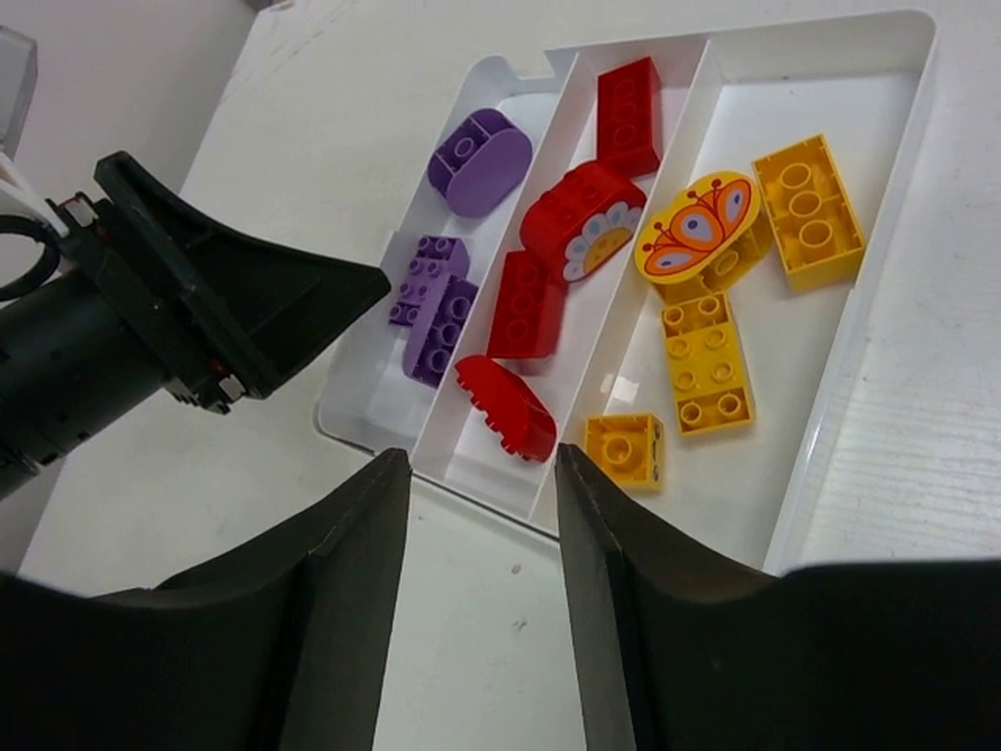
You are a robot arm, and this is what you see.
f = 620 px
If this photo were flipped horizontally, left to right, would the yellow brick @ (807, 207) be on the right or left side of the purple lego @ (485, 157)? Left
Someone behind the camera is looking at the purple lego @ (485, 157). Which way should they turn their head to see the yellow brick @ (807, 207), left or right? Right
